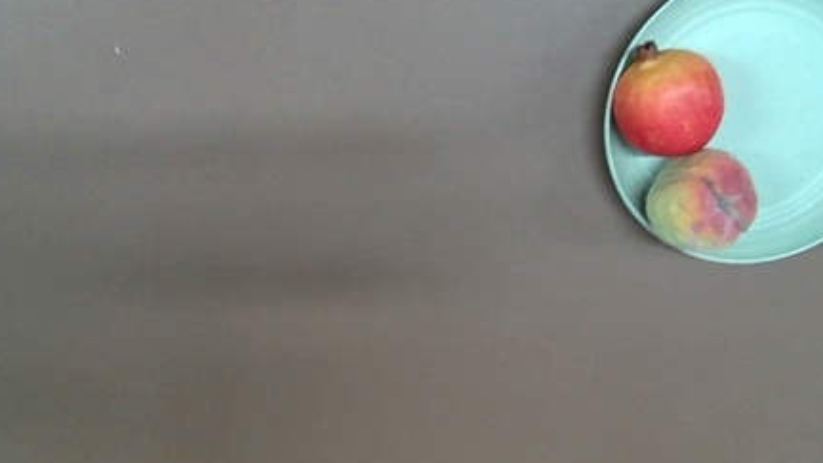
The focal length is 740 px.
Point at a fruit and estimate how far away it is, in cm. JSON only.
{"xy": [667, 107], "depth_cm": 50.9}
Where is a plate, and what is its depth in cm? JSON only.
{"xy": [812, 56], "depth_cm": 54.8}
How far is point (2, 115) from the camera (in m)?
0.610
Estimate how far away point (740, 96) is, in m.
0.560
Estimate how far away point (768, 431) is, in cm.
64.3
